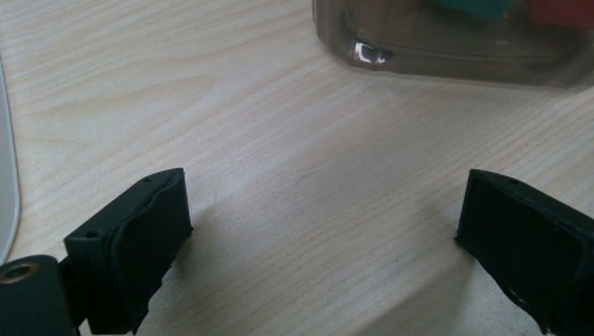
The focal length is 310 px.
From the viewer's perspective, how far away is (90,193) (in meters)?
0.110

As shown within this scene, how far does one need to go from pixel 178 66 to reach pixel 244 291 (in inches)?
3.94

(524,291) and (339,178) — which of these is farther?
(339,178)

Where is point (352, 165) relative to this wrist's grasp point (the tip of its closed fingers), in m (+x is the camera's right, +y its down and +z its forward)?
(0.011, -0.008, 0.001)

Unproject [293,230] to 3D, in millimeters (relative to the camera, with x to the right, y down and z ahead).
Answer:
(-1, 21, 104)

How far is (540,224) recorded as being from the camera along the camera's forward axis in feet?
0.202

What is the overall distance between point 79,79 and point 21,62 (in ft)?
0.100

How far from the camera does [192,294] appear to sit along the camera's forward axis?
0.095 m

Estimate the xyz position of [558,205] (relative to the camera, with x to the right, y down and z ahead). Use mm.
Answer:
(56, 8, 65)

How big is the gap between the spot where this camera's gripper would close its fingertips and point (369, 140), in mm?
26

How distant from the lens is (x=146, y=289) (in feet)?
0.224

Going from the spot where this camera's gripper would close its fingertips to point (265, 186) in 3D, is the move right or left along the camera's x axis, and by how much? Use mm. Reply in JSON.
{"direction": "left", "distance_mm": 21}

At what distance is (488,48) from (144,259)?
0.518 ft

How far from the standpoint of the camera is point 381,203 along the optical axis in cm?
10.8

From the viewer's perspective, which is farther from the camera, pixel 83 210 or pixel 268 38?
pixel 268 38

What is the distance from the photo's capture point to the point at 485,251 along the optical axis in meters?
0.077

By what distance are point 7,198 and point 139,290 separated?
0.274 ft

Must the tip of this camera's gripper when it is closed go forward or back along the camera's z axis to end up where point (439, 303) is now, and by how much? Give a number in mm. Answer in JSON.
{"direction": "back", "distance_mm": 20}

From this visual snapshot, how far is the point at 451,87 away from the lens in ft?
0.425

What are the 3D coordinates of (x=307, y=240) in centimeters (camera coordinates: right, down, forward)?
(0.3, 2.4, 10.2)

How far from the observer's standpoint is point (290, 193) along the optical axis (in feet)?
0.358

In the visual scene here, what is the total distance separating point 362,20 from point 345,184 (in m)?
0.084

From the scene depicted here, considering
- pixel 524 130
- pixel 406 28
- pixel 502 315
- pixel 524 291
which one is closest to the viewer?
pixel 524 291

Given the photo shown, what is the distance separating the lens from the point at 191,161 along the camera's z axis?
11.5 cm

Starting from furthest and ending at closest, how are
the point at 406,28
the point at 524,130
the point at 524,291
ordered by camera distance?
the point at 406,28, the point at 524,130, the point at 524,291

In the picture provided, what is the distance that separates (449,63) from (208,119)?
0.350 feet

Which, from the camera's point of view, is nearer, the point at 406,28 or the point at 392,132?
the point at 392,132
